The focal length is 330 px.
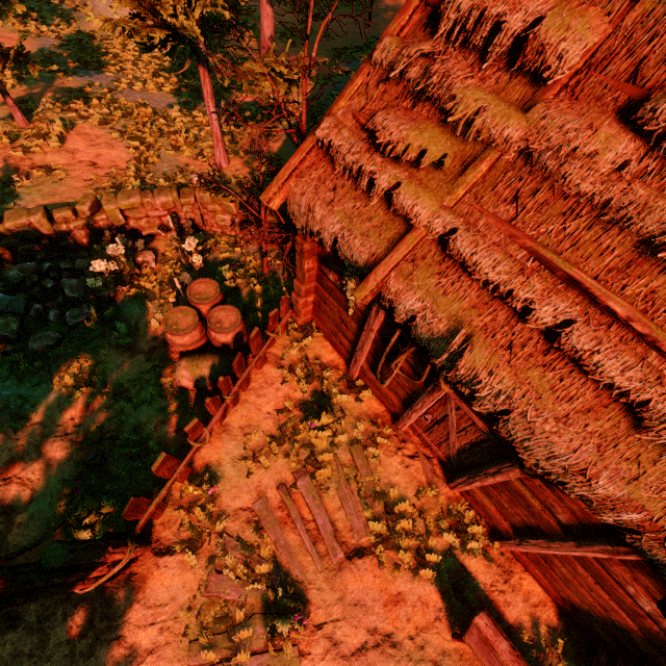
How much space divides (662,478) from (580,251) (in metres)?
2.13

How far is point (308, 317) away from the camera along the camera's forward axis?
7504 millimetres

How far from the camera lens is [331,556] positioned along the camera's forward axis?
17.9 feet

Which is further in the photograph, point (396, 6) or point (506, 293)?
point (396, 6)

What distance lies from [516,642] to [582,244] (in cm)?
599

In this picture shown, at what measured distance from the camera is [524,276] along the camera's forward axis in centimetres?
326

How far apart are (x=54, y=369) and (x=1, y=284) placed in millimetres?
2351

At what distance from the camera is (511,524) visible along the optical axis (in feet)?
17.6

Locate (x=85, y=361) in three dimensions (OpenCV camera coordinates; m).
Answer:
(-4.89, 0.57, 6.58)

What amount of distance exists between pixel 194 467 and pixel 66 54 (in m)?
18.5

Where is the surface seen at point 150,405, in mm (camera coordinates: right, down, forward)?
(-3464, 1372, 6316)

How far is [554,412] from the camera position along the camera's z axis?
10.7 feet

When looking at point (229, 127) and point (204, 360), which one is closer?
point (204, 360)

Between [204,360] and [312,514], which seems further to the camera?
[204,360]

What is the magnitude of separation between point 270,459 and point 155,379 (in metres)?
2.79

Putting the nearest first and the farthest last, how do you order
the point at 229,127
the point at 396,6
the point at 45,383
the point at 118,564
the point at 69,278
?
1. the point at 118,564
2. the point at 45,383
3. the point at 69,278
4. the point at 229,127
5. the point at 396,6

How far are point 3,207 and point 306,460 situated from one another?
9.74 metres

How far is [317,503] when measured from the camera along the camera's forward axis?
582cm

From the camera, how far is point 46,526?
5.26 m

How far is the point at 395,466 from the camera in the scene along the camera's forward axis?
6211 millimetres

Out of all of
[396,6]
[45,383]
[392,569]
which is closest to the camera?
[392,569]

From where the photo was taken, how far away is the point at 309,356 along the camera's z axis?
7.34 metres

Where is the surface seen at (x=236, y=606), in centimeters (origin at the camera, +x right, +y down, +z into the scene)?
(-146, 414, 504)
